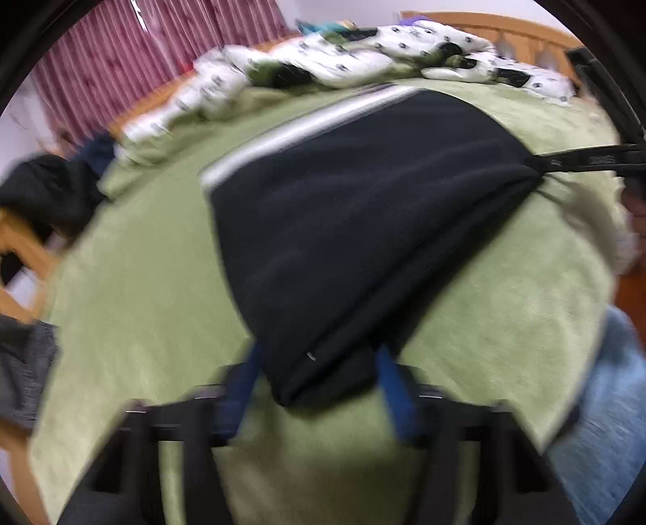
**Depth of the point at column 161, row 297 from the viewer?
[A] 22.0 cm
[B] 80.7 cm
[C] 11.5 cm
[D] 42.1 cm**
A

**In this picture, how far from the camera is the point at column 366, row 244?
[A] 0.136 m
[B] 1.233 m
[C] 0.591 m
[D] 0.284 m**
A

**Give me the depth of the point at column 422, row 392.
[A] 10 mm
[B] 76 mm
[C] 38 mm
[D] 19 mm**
B

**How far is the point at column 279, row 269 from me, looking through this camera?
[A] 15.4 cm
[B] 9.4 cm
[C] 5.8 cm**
A

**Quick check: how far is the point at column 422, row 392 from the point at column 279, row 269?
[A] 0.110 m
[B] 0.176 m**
A

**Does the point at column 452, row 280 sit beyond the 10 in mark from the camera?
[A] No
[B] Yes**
A

